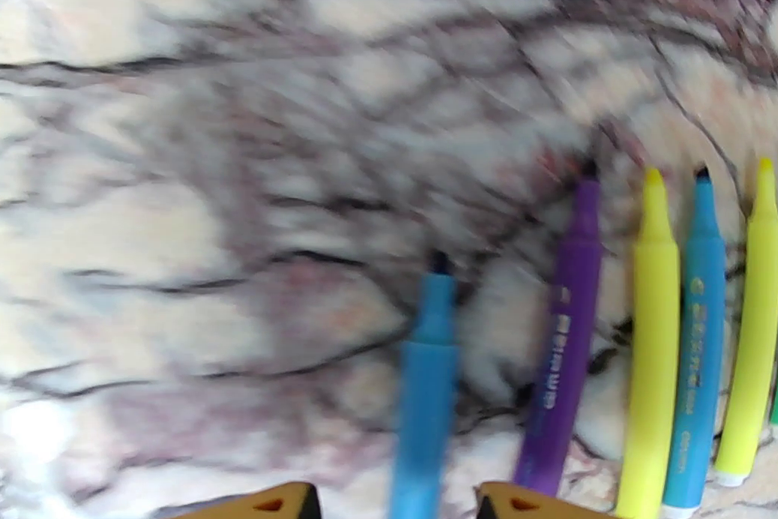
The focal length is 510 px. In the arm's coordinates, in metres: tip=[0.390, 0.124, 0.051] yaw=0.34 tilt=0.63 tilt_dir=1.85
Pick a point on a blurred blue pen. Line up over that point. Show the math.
Blurred blue pen: at (426, 382)
Spot straight below the gripper: (402, 416)
Gap right in the image ~ 0.007 m
Gap up in the image ~ 0.010 m
Image right, in the arm's axes = (cos(yaw), sin(yaw)) = (cos(0.34), sin(0.34)) = (0.943, 0.333)
Image up, in the arm's axes = (-sin(yaw), cos(yaw)) = (-0.333, 0.943)
Move = gap right * image right + gap up * image up = 0.007 * (0.943, 0.333) + 0.010 * (-0.333, 0.943) = (0.003, 0.012) m
New position = tip + move = (0.390, 0.124) + (0.003, 0.012) = (0.393, 0.136) m
Distance to move = sqrt(0.003**2 + 0.012**2) = 0.012 m
Lined up already (within 0.02 m)? 0.012 < 0.02, so yes
